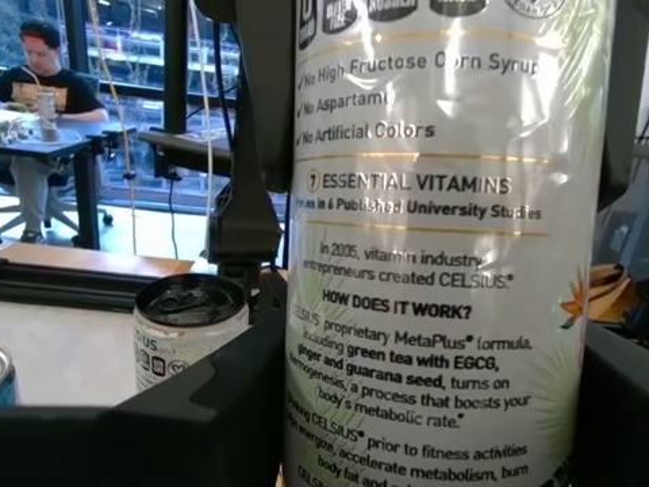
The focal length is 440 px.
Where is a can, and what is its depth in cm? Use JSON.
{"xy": [191, 311], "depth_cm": 21.7}
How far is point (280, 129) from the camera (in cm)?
7.6
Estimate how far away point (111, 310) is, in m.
0.55
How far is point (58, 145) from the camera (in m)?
1.63
